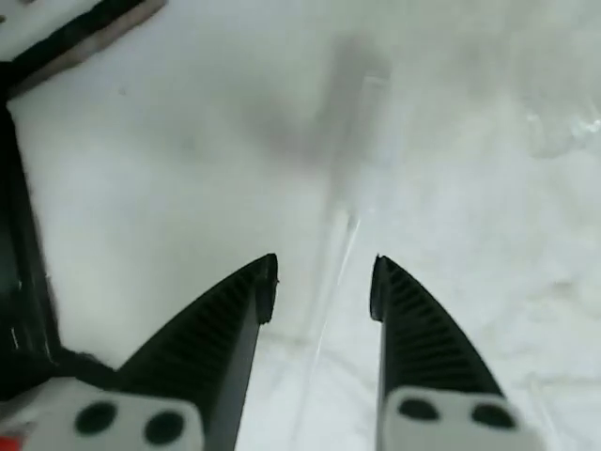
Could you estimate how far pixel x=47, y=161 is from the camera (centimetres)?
15.1 cm.
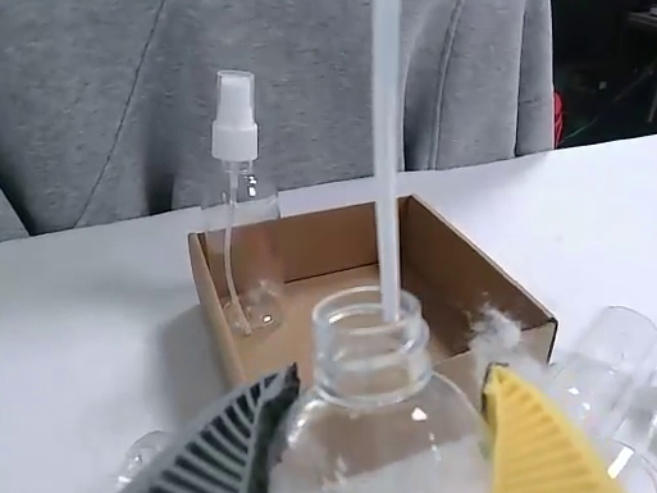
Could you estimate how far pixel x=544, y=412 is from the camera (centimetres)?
9.8 cm.
